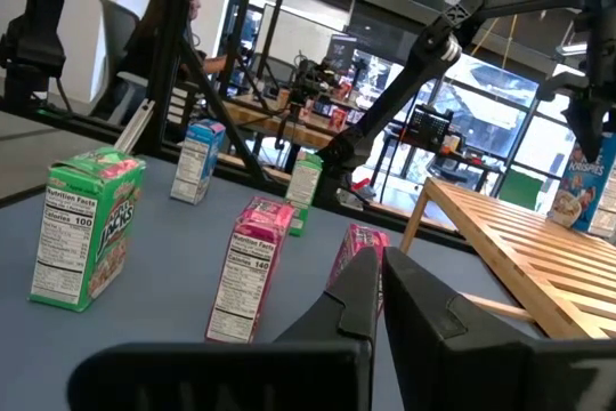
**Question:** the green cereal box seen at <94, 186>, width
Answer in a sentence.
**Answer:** For the green cereal box seen at <94, 186>, the width is 7.3 cm.

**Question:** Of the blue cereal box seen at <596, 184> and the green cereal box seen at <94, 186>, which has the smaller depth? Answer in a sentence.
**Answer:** Comparing how far the blue cereal box seen at <596, 184> and the green cereal box seen at <94, 186> are from the camera, the nearer is the green cereal box.

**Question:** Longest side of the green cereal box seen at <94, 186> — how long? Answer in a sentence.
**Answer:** The physical length of the green cereal box seen at <94, 186> comes to roughly 13.5 cm.

